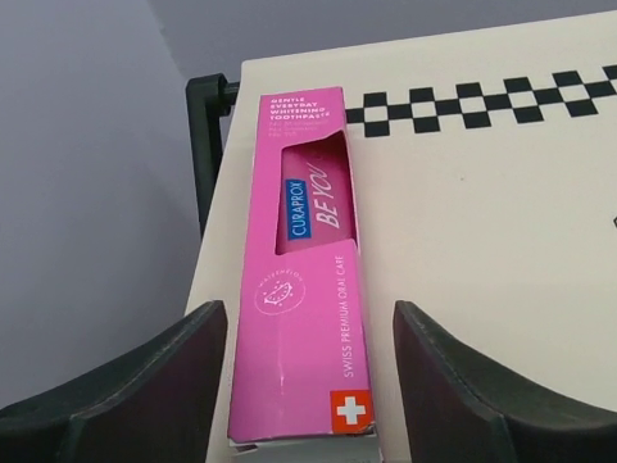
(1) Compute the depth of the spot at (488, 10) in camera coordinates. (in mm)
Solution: 390
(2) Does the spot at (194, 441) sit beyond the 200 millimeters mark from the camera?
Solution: no
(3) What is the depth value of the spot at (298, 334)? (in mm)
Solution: 135
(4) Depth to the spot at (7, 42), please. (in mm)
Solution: 271
